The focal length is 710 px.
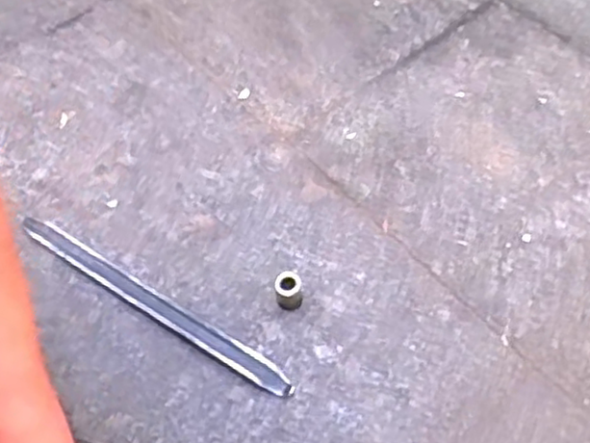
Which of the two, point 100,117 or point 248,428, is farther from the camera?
point 100,117

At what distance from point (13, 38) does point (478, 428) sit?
635 millimetres

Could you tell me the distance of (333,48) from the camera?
2.470 feet

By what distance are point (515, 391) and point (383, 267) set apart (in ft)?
0.468

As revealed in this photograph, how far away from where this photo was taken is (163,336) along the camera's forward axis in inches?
22.43

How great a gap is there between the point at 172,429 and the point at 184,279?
5.04 inches

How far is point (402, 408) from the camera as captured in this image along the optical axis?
0.529 m

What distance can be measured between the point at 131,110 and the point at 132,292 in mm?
216

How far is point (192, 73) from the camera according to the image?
0.740m

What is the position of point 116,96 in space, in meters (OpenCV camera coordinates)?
(-0.185, -0.129, 0.730)

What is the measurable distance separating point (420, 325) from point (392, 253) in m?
0.071

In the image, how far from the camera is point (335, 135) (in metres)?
0.686

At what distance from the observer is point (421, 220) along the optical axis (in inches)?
24.57

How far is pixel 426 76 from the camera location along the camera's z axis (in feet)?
2.375

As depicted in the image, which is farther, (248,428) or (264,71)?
(264,71)

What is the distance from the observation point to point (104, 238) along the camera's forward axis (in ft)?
2.054

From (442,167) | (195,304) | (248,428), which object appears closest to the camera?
(248,428)

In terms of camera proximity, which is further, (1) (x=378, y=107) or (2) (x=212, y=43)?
(2) (x=212, y=43)

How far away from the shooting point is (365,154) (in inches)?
26.23

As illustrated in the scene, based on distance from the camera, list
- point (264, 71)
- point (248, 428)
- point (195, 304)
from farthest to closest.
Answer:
1. point (264, 71)
2. point (195, 304)
3. point (248, 428)

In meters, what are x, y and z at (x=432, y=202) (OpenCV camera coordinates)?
(0.123, -0.017, 0.634)

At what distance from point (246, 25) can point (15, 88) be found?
25.6 centimetres

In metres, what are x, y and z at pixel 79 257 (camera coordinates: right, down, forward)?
(-0.187, 0.031, 0.610)
